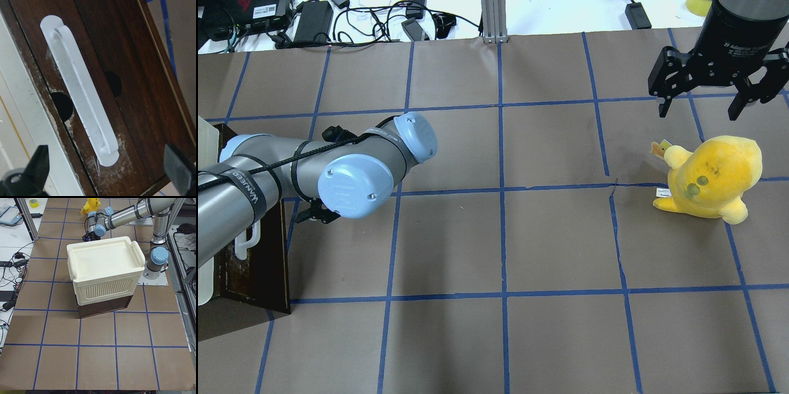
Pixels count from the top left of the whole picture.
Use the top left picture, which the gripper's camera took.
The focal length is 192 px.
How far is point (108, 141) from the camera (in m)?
0.222
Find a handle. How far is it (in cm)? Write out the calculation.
Pixel: (81, 111)
Opposite edges: (49, 15), (113, 164)
Apparent size = √((113 − 49)² + (164 − 15)²) = 162 px
Real size ≈ 20.8 cm
Depth = focal length × real size ÷ apparent size = 192 × 20.8 ÷ 162 = 24.7 cm
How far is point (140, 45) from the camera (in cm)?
28.7
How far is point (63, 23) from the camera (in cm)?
24.2
